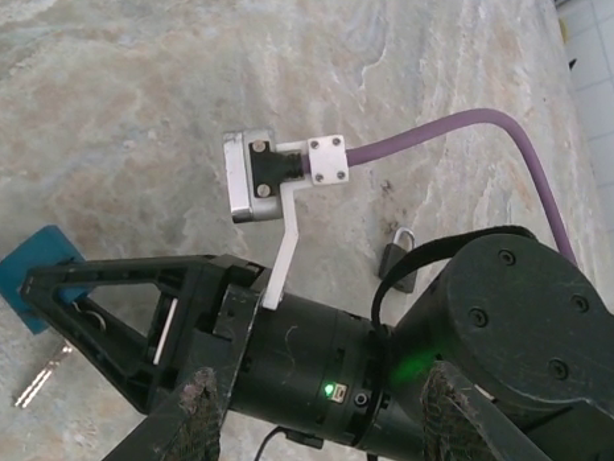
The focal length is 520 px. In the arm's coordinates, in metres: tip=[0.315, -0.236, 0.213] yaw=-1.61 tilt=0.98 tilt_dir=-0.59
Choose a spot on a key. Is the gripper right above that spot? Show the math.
Key: pixel (21, 398)
Spot straight below the gripper: (61, 385)
Offset right in the picture ≈ -0.017 m
Offset up in the picture ≈ -0.007 m
Picture right, in the arm's axes = (cos(yaw), sin(yaw)) = (cos(-1.61), sin(-1.61)) = (-0.039, -0.999)
Picture up, in the arm's axes = (-sin(yaw), cos(yaw)) = (0.999, -0.039)
Move = offset right × picture right + offset up × picture up = -0.017 × (-0.039, -0.999) + (-0.007) × (0.999, -0.039) = (-0.006, 0.017) m
Goal = tip + move = (0.315, -0.236) + (-0.006, 0.017) = (0.309, -0.219) m
Length of the move = √((-0.006)² + 0.017²) = 0.018 m
Lined up (within 0.02 m)? 0.018 < 0.02, so yes
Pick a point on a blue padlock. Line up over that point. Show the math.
Blue padlock: pixel (48, 246)
Spot straight below the gripper: (61, 385)
Offset right in the picture ≈ -0.019 m
Offset up in the picture ≈ 0.060 m
Picture right, in the arm's axes = (cos(yaw), sin(yaw)) = (cos(-1.61), sin(-1.61)) = (-0.039, -0.999)
Picture up, in the arm's axes = (-sin(yaw), cos(yaw)) = (0.999, -0.039)
Move = offset right × picture right + offset up × picture up = -0.019 × (-0.039, -0.999) + 0.060 × (0.999, -0.039) = (0.061, 0.017) m
Goal = tip + move = (0.315, -0.236) + (0.061, 0.017) = (0.376, -0.219) m
Length of the move = √(0.061² + 0.017²) = 0.063 m
Already lined up (within 0.02 m)? 0.063 ≥ 0.02, so no
